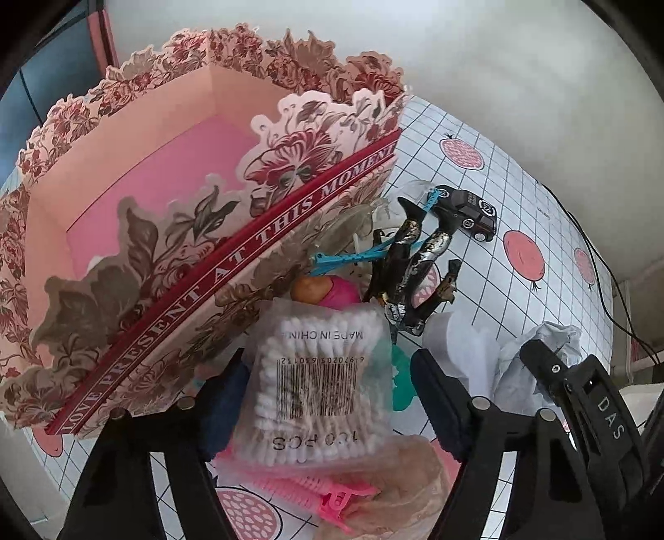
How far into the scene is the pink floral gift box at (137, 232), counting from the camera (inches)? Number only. 2.0
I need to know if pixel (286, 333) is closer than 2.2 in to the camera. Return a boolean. False
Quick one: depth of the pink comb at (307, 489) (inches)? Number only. 4.1
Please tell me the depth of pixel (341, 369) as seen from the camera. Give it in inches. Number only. 4.0
